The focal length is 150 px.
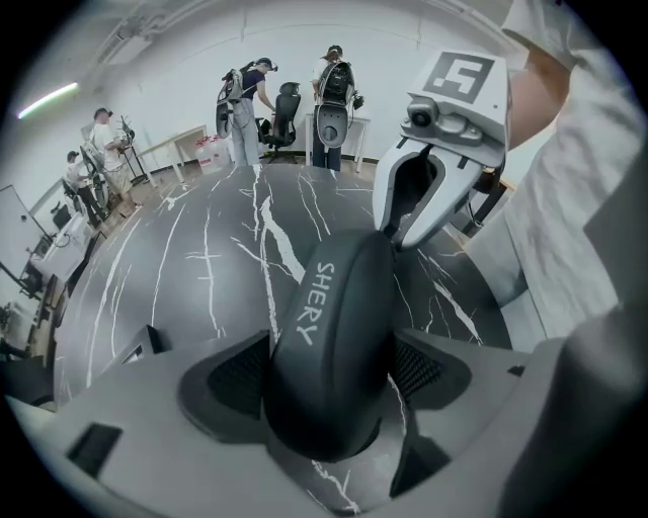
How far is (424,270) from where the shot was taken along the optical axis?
16.7cm

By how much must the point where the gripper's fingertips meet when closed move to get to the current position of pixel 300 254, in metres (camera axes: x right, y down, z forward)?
(-0.037, -0.056, 0.061)

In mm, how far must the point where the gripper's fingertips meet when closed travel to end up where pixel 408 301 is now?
83

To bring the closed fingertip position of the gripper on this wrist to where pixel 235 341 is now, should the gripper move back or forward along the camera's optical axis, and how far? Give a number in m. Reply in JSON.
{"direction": "back", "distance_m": 0.039}

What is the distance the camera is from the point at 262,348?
83mm

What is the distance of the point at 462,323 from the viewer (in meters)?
0.126

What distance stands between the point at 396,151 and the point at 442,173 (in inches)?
2.17

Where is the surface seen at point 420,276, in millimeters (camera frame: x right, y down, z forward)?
(111, 23, 162)

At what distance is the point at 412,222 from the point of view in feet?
0.380

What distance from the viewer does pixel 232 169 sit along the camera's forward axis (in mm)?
331

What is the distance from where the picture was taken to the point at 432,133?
97 millimetres

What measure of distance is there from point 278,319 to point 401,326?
0.366 ft

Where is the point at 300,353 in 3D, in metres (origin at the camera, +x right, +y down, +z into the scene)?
(-0.013, 0.050, 0.071)

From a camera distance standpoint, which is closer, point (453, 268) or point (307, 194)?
point (453, 268)

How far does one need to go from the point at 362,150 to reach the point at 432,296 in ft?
7.062

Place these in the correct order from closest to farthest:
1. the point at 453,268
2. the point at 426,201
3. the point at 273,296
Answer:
the point at 426,201 < the point at 273,296 < the point at 453,268

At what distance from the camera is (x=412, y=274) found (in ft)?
0.535

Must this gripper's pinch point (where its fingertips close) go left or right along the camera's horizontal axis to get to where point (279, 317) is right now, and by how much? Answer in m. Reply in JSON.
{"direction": "left", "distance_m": 0.049}

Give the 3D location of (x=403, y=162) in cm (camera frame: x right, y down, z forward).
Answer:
(7.4, -9.1, 12.4)

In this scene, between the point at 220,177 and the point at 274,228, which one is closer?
the point at 274,228

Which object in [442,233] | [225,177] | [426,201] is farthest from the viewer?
[225,177]

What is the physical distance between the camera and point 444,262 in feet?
0.583

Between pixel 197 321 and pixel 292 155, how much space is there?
263.0cm

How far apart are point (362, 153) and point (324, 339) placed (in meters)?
2.225

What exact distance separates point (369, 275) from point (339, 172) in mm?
310

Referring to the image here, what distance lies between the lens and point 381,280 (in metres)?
0.103

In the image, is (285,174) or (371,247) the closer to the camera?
(371,247)
